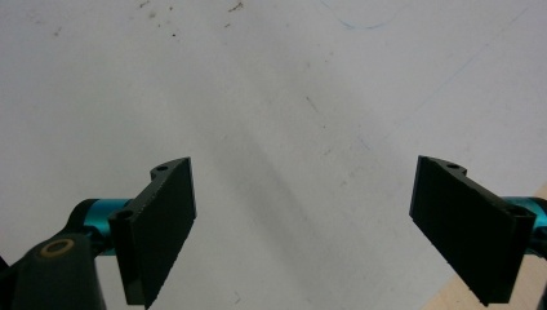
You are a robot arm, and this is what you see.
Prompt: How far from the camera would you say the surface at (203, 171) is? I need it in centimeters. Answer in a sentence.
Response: The estimated depth of the surface at (203, 171) from the camera is 21.2 cm.

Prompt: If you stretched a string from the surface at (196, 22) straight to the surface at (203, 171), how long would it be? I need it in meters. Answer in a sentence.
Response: Taking depth into account, the surface at (196, 22) and the surface at (203, 171) are 0.116 m apart.

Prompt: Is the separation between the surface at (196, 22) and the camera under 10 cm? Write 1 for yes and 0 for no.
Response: 0

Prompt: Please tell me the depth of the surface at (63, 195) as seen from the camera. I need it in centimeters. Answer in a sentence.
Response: The depth of the surface at (63, 195) is 19.9 cm.

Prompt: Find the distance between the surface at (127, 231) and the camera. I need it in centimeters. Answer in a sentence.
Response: Seen from the camera, the surface at (127, 231) lies at a depth of 6.3 cm.

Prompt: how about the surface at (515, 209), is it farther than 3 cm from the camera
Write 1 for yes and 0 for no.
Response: 1

